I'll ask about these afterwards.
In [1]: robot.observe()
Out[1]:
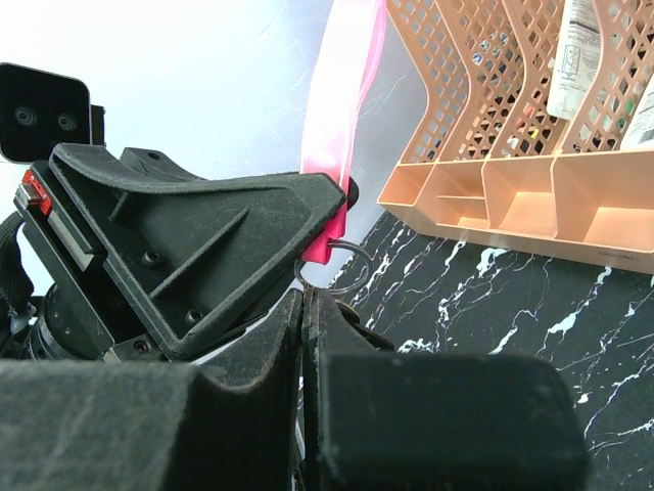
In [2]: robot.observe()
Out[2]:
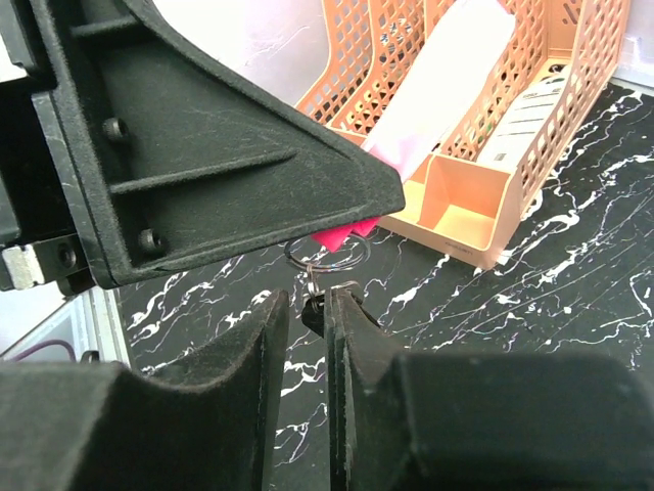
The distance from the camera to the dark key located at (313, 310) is 152 millimeters.
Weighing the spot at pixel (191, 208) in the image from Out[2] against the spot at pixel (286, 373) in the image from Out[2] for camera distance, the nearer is the spot at pixel (191, 208) in the image from Out[2].
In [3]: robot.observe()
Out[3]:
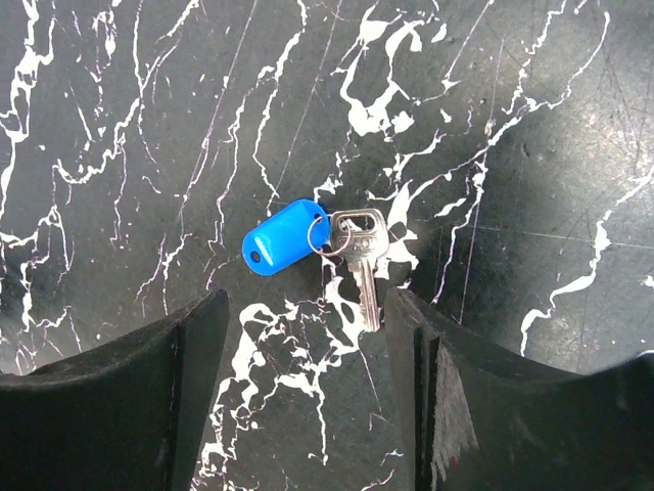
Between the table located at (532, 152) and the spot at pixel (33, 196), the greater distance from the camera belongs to the spot at pixel (33, 196).
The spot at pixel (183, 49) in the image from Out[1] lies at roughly 552 millimeters from the camera.
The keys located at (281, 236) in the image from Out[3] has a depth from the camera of 174 millimeters.
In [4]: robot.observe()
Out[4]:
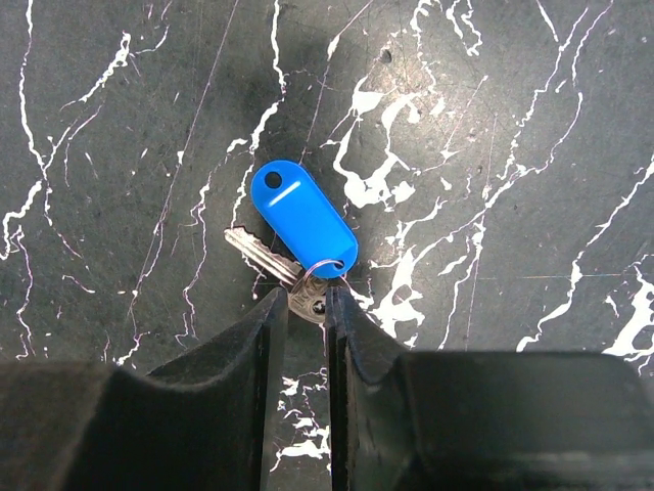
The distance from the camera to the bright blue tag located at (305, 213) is 138 millimeters.
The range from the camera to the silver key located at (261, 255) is 152 millimeters.
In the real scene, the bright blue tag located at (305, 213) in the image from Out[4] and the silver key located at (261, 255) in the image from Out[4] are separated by 27 millimeters, point to point.
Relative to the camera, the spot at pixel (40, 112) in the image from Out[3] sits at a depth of 223 millimeters.
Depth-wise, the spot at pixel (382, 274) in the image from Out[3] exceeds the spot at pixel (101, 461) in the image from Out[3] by 102 millimeters.
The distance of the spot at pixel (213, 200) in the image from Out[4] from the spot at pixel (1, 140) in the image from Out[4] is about 74 millimeters.
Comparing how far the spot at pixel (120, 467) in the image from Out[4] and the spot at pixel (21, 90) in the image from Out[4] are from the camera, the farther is the spot at pixel (21, 90) in the image from Out[4].
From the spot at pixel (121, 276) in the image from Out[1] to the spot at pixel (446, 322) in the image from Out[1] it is 407 millimeters.
